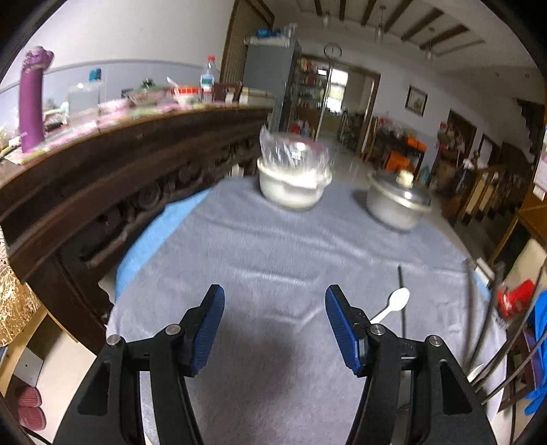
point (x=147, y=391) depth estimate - 0.145 metres
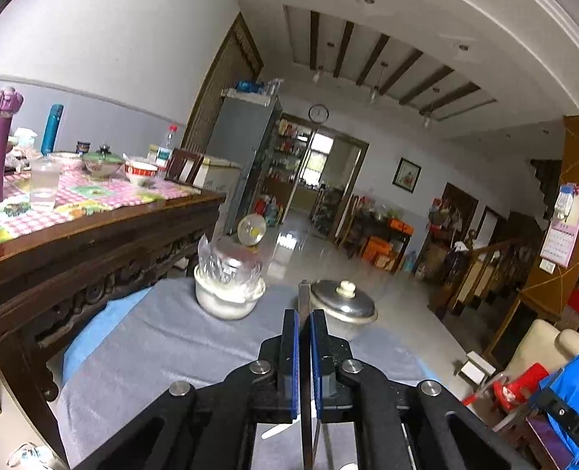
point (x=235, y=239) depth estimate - 2.902 metres
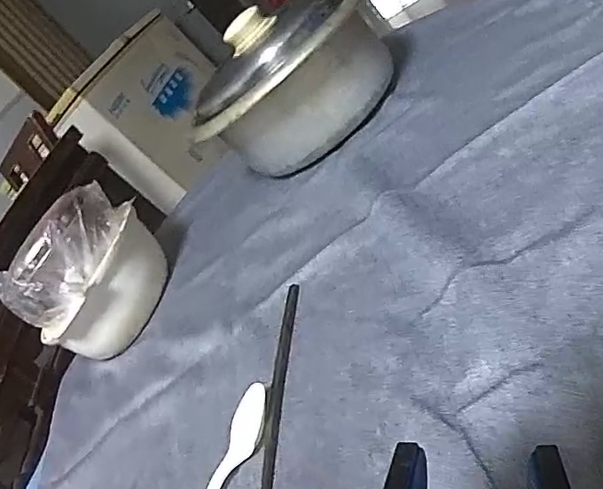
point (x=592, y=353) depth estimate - 0.191 metres
